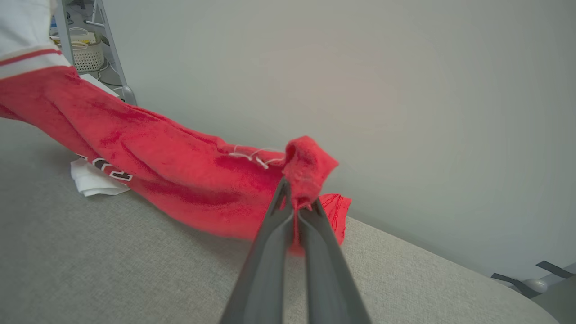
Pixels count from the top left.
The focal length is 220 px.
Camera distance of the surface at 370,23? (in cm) ~31.7 cm.
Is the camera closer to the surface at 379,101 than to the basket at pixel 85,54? Yep.
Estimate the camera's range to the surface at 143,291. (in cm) ~19.6 cm.
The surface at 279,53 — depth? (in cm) ~40.7 cm.
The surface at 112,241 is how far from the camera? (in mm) ~224 mm.
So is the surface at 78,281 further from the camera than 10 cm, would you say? Yep.
